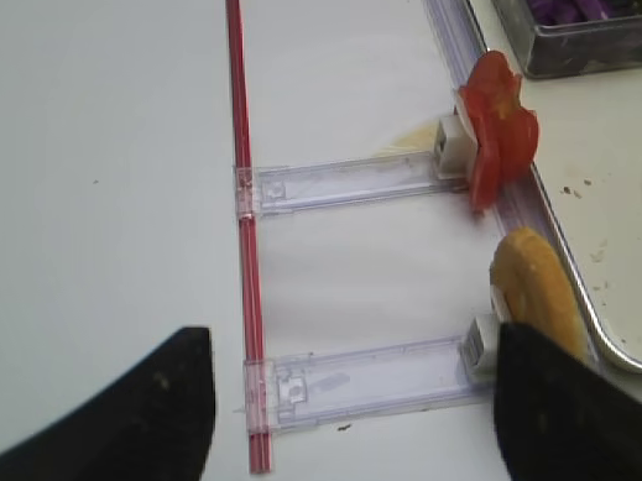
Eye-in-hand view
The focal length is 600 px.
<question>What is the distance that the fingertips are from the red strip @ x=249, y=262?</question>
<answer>230 millimeters</answer>
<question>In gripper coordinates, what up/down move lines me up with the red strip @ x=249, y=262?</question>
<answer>down by 74 millimeters</answer>
